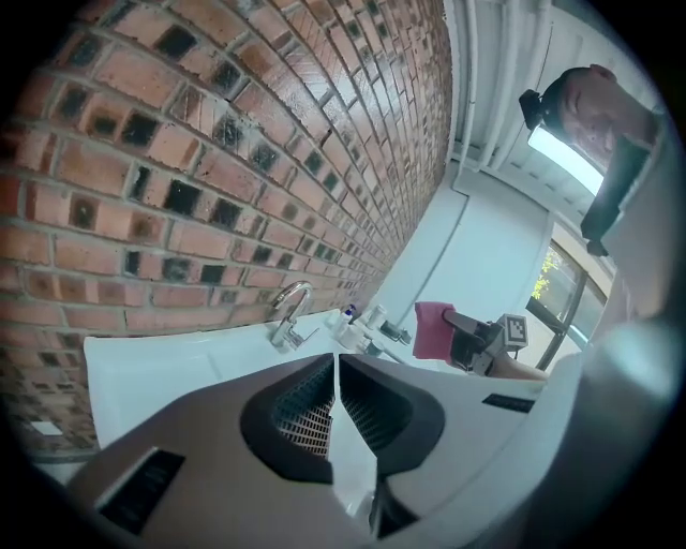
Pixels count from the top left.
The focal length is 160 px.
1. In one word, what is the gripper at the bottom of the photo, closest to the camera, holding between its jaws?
Nothing
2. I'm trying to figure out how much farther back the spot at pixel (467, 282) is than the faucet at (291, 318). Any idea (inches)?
33.8
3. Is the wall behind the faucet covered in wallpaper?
No, it is not.
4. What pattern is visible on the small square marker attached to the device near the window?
The marker bears a black-and-white blocky pattern.
